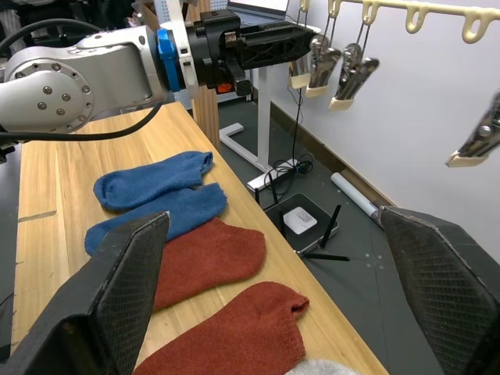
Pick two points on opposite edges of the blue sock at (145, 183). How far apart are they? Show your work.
Physical size ≈ 16.7 cm
Opposite edges: (97, 197), (211, 165)
Apparent size = √((211 − 97)² + (197 − 165)²) = 118 px
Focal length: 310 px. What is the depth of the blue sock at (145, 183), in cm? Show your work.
Depth = focal length × physical size ÷ apparent size = 310 × 16.7 ÷ 118 = 43.9 cm
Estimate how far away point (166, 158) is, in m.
0.50
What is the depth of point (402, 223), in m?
0.09
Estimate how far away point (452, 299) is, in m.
0.07
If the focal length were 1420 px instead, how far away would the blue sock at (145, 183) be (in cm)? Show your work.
Depth = focal length × physical size ÷ apparent size = 1420 × 16.7 ÷ 118 = 201.0 cm
